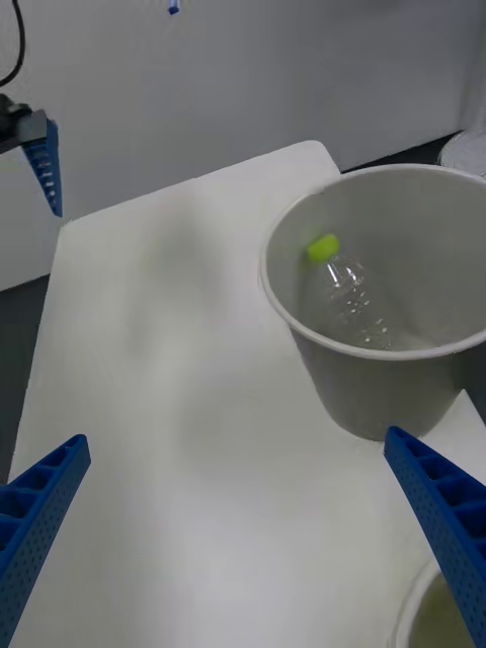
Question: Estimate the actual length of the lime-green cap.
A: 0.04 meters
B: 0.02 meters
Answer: A: 0.04 meters

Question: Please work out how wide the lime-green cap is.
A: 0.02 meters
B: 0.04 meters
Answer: A: 0.02 meters

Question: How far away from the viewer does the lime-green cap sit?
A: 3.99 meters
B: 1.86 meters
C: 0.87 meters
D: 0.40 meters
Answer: D: 0.40 meters

